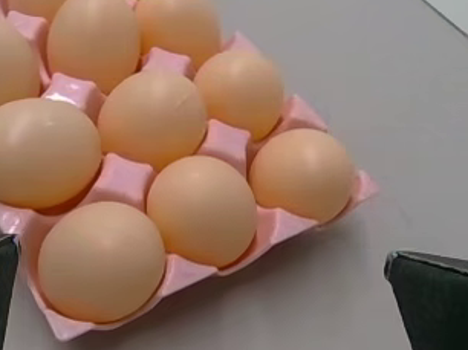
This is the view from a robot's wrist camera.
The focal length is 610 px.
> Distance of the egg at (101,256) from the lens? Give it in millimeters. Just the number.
190
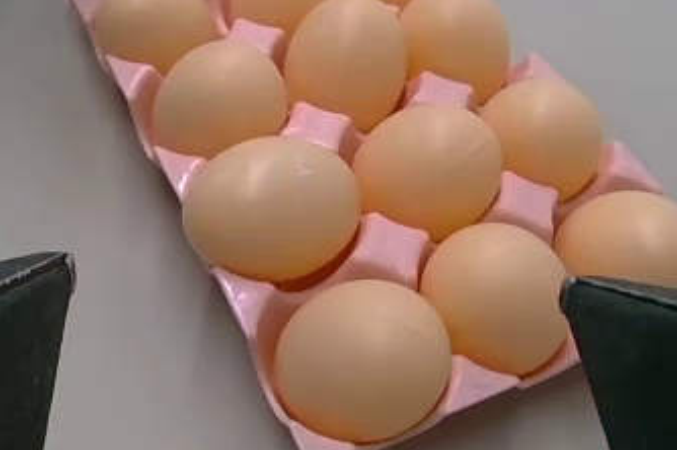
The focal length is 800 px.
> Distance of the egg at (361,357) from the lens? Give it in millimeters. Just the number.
189
